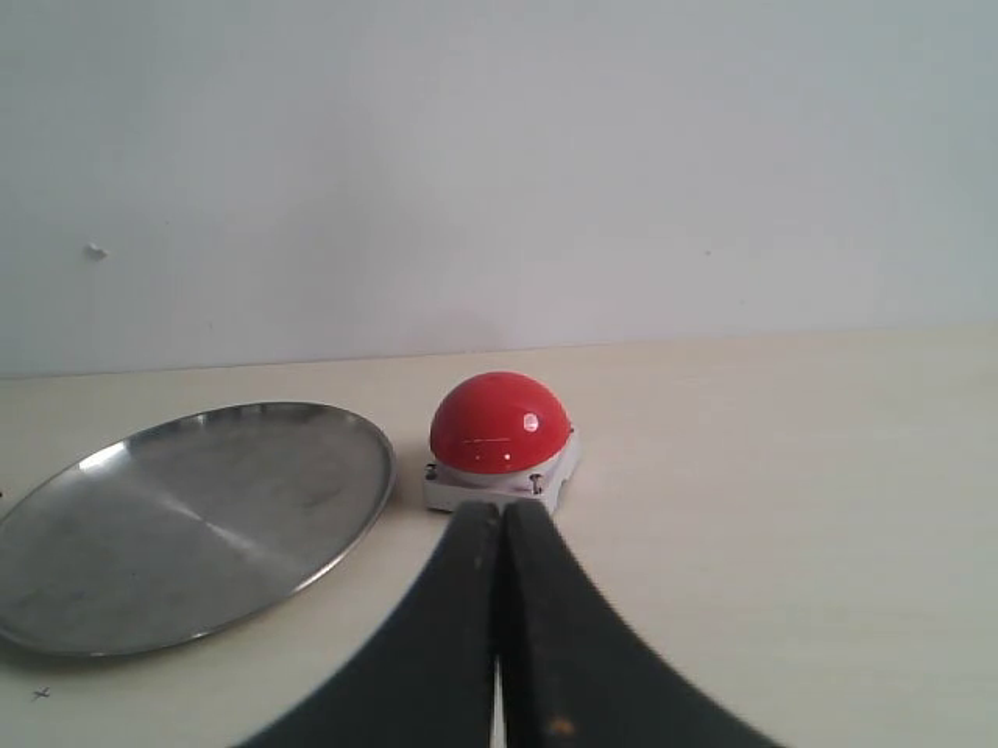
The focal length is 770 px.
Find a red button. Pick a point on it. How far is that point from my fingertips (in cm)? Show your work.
Where the fingertips would meet: pixel (493, 547), depth ≈ 12.0 cm
Red button: pixel (501, 421), depth ≈ 46.5 cm
Forward = object depth - fingertip depth = 46.5 - 12.0 = 34.5 cm
Right of the fingertips ≈ 0.3 cm
Down from the fingertips ≈ 1.6 cm
Straight-line distance = sqrt(forward^2 + right^2 + down^2) = sqrt(34.5^2 + 0.3^2 + 1.6^2) = 34.5 cm
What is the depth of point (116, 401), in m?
0.710
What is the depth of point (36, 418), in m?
0.691
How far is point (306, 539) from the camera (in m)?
0.478
